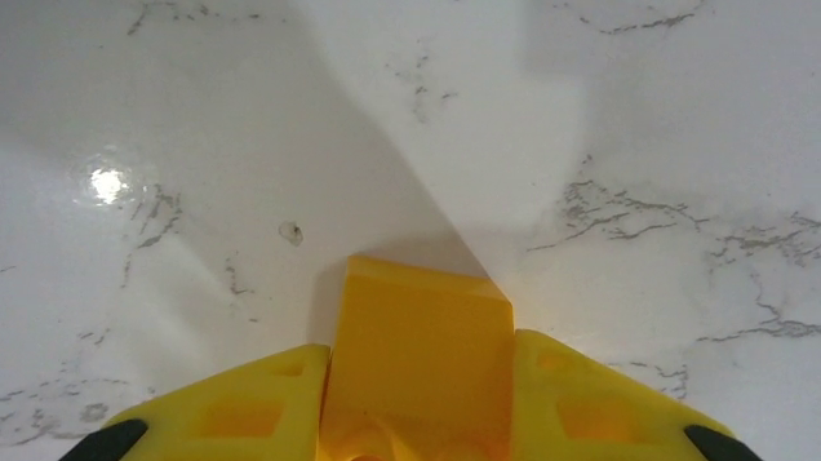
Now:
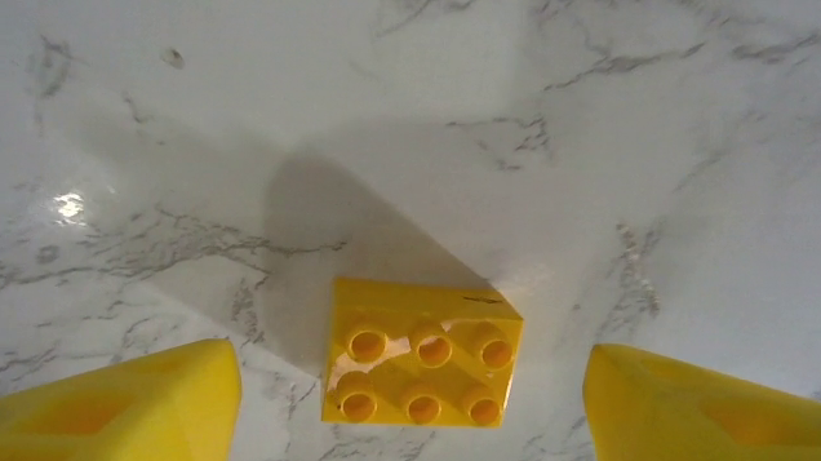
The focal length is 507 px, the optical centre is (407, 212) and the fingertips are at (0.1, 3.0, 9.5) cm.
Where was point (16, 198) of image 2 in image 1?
[77, 346]
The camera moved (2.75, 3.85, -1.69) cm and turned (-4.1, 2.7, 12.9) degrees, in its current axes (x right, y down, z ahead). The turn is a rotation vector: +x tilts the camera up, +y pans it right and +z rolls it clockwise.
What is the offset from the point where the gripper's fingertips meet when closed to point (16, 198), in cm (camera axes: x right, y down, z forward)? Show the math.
Same point in image 1: (77, 346)
Lens distortion: small
Without the rotation = (77, 346) rotated by (4.1, -2.7, -12.9) degrees = (85, 385)
Shift in y = 385 - 198 = 187 px
Pixels from centre = 385 - 212 = 173 px
Depth = (focal length × move down - pixels from centre × move ahead) / shift = (507 × 3.85 - 173 × (-1.69)) / 187 = (1951.95 - (-292.37)) / 187 = 2244.32 / 187 = 12.0 cm
Right of the camera = (x - centre x) × depth / focal length = (16 - 407) × 12.0 / 507 = -9.3 cm
Down from the camera = (y - centre y) × depth / focal length = (198 - 212) × 12.0 / 507 = -0.3 cm
From the fingertips = (right, down, depth) - fingertips = (-9.3, -0.3, 12.0) - (0.1, 3.0, 9.5) = (-9.4, -3.3, 2.5) cm
Would closing now pinch that exact spot? no
